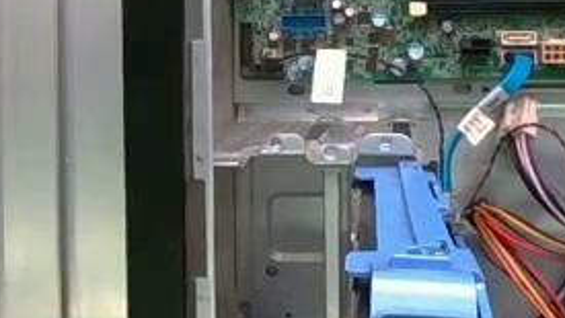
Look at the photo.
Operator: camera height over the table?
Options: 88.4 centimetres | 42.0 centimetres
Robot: 42.0 centimetres
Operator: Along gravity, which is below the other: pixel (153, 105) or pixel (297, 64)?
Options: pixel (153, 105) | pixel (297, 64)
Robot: pixel (297, 64)
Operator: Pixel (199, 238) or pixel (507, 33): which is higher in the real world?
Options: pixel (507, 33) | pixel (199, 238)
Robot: pixel (199, 238)
